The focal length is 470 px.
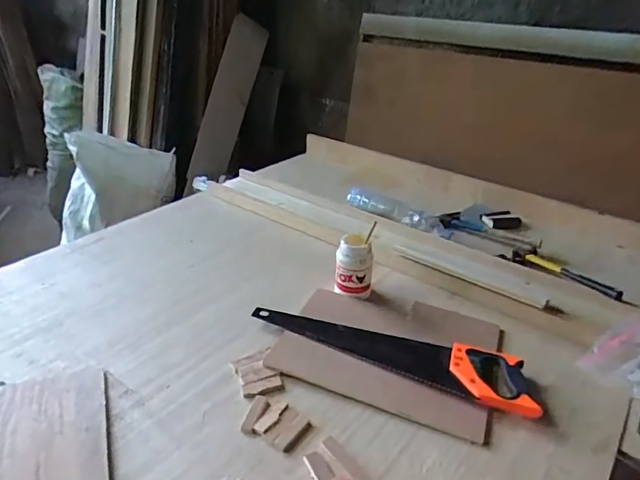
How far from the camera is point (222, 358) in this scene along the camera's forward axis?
33.41 inches

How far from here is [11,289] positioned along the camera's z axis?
1008mm

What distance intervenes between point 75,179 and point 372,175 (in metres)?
1.317

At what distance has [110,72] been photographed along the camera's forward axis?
226.8cm

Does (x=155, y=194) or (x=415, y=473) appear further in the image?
(x=155, y=194)

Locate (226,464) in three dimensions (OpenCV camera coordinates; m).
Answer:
(-0.133, 0.319, 0.667)

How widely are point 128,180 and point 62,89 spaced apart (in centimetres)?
77.4

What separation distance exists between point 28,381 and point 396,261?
748mm

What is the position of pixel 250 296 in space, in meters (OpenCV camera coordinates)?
(-0.158, 0.128, 1.060)

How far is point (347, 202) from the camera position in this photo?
1.309 meters

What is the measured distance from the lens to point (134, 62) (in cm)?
223.3

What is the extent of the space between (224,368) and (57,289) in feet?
1.543

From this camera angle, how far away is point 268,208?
132.8 cm

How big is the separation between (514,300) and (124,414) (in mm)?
743

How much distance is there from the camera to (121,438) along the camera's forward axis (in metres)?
0.703

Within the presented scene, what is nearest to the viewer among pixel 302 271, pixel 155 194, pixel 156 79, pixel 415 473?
pixel 415 473

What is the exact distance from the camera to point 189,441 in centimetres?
69.4

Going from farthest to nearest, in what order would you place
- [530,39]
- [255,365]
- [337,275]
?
1. [530,39]
2. [337,275]
3. [255,365]

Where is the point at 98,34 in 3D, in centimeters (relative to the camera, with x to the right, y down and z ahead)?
(-103.9, -96.6, 220.8)

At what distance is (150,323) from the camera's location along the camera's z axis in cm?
94.2

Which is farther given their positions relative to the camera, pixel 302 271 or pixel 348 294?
pixel 302 271

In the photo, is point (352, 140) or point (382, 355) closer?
point (382, 355)

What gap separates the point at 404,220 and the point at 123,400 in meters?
0.772
